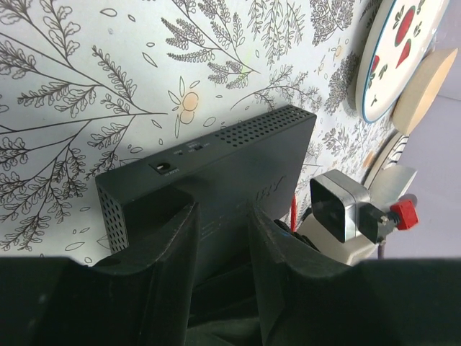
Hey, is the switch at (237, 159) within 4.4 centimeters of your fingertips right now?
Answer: yes
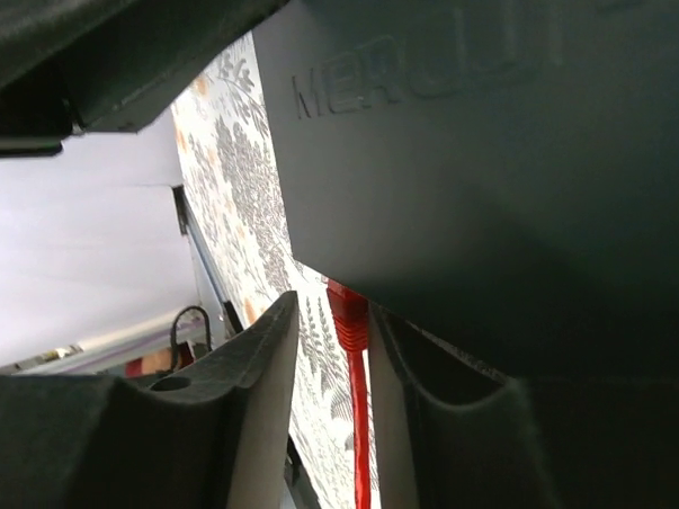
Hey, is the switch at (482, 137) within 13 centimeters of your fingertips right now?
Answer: yes
